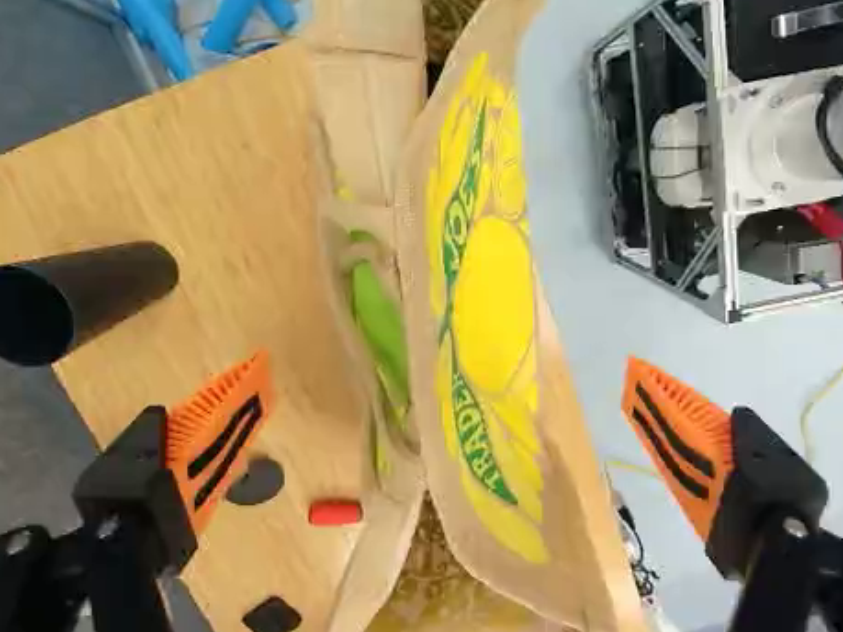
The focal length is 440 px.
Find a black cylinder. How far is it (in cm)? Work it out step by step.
Location: (74, 298)
Opposite edges: (67, 254), (83, 345)
Size in the image = √((83 − 67)² + (345 − 254)²) = 92 px
Physical size ≈ 8.0 cm
Depth = focal length × physical size / size in the image = 440 × 8.0 / 92 = 38.3 cm
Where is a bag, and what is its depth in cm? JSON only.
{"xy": [494, 309], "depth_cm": 41.5}
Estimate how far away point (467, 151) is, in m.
0.320
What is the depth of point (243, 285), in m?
0.519
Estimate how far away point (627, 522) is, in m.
1.033
